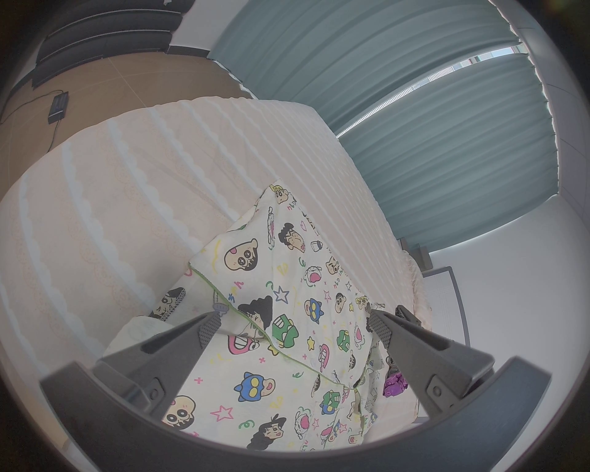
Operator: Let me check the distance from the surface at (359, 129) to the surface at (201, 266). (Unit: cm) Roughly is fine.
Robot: 151 cm
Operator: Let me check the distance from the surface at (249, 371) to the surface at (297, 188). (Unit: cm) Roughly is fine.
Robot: 37 cm
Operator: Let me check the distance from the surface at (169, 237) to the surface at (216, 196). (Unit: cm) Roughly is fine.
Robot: 9 cm
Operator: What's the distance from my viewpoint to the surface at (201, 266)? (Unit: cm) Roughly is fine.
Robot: Looks like 17 cm.
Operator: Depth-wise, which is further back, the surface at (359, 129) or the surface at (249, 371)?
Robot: The surface at (359, 129), I'd say.
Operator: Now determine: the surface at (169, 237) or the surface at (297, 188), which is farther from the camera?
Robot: The surface at (297, 188), it's more distant.
